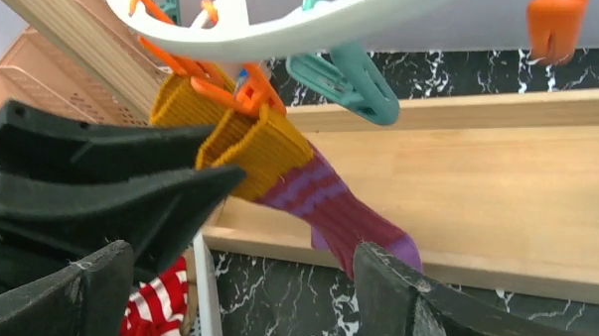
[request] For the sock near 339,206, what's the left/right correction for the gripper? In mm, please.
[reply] right: 60 mm
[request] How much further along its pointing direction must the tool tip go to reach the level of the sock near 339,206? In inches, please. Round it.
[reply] 4 in
